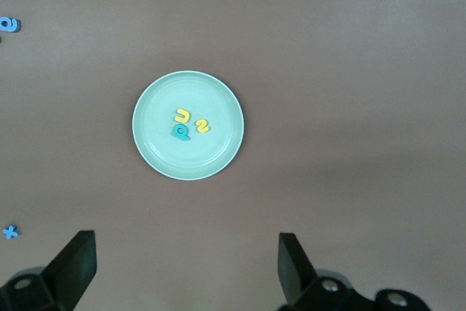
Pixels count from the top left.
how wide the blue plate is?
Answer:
7.8 inches
